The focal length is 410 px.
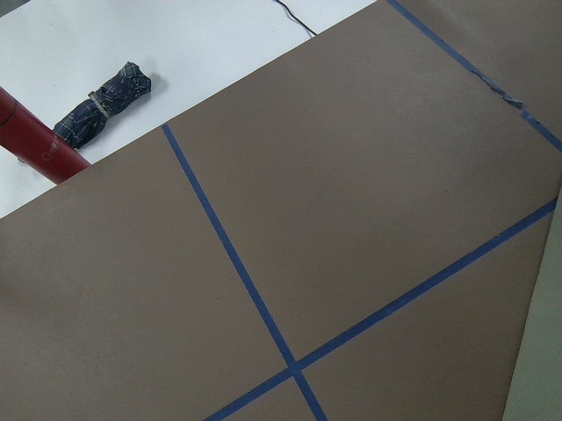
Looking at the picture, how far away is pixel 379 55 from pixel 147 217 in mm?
402

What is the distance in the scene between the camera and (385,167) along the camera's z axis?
518 millimetres

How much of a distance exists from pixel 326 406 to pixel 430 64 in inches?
18.22

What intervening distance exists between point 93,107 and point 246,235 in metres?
0.44

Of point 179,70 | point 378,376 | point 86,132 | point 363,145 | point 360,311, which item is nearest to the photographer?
point 378,376

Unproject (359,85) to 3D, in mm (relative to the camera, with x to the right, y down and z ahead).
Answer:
(111, -181, 578)

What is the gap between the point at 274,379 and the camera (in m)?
0.44

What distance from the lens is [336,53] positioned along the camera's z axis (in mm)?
611

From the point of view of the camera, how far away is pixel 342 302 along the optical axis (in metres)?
0.46

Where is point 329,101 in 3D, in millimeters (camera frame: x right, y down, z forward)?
(68, -158, 577)

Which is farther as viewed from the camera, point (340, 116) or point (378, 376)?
point (340, 116)

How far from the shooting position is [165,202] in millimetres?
559

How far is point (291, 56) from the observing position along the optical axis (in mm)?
625

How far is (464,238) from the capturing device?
0.46 metres

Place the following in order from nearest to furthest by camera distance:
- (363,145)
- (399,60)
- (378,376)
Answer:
(378,376), (363,145), (399,60)

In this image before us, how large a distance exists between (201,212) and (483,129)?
1.233 feet

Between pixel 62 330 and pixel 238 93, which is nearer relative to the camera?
pixel 62 330

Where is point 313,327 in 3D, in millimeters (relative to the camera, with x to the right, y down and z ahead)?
(35, 127, 453)

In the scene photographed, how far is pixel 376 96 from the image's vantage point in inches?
22.27

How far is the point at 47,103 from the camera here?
0.84 m

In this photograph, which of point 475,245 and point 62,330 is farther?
point 62,330

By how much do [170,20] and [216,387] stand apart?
29.83 inches

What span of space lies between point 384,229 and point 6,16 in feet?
3.55
